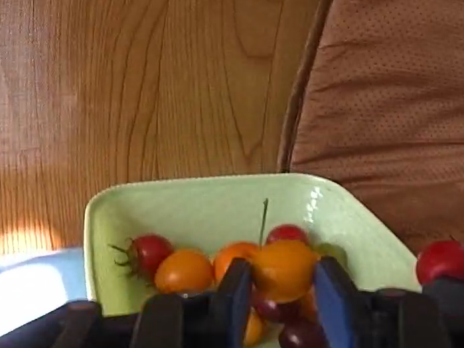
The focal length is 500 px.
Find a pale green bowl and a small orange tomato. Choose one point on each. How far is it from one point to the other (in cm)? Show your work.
Pale green bowl: pixel (206, 215), depth ≈ 32.5 cm
Small orange tomato: pixel (188, 269), depth ≈ 27.1 cm
Difference across the image ≈ 2.5 cm
Depth difference = 32.5 - 27.1 = 5.4 cm
Total distance = √(difference across the image² + depth difference²) = √(2.5² + 5.4²) = 6.0 cm
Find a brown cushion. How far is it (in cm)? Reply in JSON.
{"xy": [435, 56], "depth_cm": 42.0}
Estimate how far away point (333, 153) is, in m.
0.425
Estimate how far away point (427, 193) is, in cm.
44.0
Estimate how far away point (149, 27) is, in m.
0.316
